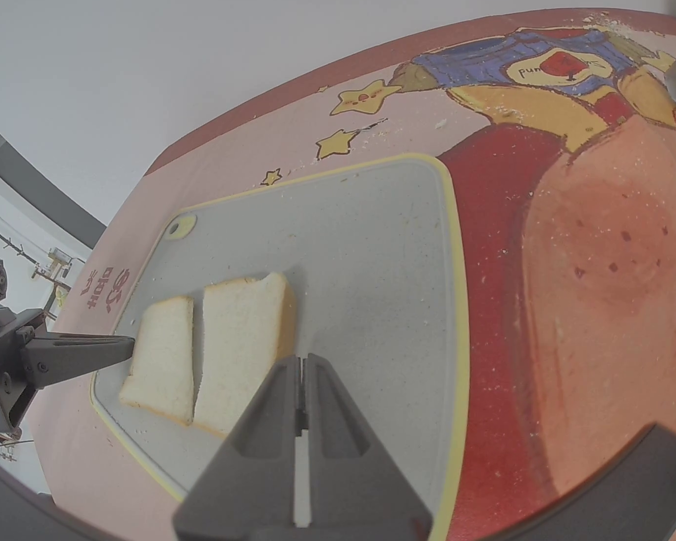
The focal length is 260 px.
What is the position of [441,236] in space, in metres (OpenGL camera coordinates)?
(0.045, 0.014, -0.108)

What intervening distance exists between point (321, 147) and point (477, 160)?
0.116 metres

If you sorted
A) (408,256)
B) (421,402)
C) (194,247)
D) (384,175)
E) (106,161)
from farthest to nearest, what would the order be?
(106,161), (194,247), (384,175), (408,256), (421,402)

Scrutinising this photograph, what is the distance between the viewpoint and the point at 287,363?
0.285ft

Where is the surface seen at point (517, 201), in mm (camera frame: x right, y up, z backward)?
(83, 28, -103)

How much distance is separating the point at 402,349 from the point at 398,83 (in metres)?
0.220

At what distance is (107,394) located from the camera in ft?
0.468

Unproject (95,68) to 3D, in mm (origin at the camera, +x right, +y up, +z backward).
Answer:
(-494, 402, -273)

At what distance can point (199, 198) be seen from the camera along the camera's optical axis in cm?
23.2

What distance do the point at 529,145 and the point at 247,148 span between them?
0.255 m

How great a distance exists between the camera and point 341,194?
0.146 metres

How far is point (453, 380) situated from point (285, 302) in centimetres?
7.3

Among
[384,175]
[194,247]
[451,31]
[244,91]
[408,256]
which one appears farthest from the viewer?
[244,91]

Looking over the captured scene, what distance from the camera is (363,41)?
0.848 ft

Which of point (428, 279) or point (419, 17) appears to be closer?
point (428, 279)

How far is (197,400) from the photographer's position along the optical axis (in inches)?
4.01

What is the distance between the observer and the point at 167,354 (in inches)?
4.86

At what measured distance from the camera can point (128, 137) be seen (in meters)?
0.442

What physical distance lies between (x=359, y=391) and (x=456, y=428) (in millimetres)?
36

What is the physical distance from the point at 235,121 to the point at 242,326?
0.338 metres

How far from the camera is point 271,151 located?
0.217 metres

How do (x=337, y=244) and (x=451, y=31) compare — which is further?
(x=451, y=31)

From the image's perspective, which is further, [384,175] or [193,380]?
[384,175]
